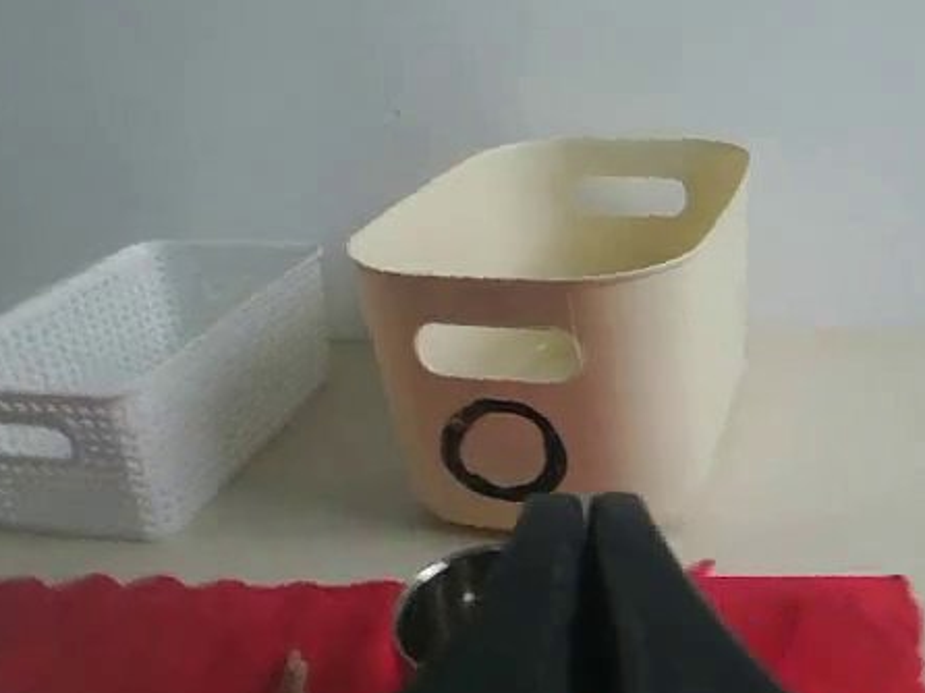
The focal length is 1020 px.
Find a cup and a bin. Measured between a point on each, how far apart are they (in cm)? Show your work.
Cup: pixel (442, 606), depth ~ 35.4 cm
Bin: pixel (565, 316), depth ~ 44.4 cm
Offset across the image ~ 10.6 cm
Depth offset = 44.4 - 35.4 = 9.0 cm
Straight-line distance = sqrt(offset across the image**2 + depth offset**2) = sqrt(10.6**2 + 9.0**2) = 13.9 cm
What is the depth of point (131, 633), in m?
0.45
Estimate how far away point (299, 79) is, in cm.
68.0
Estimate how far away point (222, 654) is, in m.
0.43
